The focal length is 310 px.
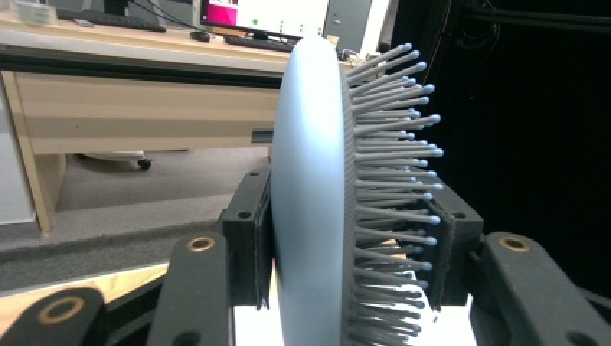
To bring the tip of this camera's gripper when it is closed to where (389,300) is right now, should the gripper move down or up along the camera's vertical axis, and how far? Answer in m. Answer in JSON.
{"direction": "down", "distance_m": 0.025}

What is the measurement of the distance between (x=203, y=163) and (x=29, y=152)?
0.902m

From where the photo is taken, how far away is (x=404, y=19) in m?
1.165

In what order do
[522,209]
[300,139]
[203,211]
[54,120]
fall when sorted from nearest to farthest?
[300,139] < [54,120] < [522,209] < [203,211]

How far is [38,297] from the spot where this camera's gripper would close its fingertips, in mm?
355

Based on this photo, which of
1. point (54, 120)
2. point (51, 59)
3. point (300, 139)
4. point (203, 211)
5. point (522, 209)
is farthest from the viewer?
point (203, 211)

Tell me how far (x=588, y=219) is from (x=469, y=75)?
0.663 meters

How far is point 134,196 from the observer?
4.844 feet

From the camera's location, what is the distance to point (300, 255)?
0.072 meters

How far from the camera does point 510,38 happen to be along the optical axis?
1124 mm

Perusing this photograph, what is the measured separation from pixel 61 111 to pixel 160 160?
79.7 centimetres

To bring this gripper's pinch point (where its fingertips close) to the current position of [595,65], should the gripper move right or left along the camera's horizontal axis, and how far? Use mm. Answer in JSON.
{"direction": "right", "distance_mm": 815}

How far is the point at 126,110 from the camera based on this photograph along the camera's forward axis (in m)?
1.128

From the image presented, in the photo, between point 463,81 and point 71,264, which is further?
point 463,81

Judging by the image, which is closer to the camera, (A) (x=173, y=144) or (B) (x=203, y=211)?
(A) (x=173, y=144)

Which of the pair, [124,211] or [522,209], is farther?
[124,211]

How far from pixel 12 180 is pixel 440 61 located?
5.205 ft

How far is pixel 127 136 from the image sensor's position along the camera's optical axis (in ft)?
3.877

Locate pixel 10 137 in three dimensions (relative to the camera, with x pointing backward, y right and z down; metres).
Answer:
(-0.981, -0.932, -0.111)

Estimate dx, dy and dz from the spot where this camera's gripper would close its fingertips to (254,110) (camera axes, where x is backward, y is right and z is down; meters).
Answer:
(-1.240, -0.234, -0.278)

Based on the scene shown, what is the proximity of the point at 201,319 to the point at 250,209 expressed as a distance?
0.034 meters

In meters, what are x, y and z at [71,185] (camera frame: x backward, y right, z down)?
(-1.459, -1.105, 0.058)

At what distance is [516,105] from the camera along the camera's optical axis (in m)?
1.126

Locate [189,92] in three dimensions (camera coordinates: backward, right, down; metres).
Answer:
(-1.194, -0.447, -0.306)

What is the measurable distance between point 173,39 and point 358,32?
172.39 inches

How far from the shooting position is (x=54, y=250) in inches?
44.18

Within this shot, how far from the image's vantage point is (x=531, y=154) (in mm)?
1092
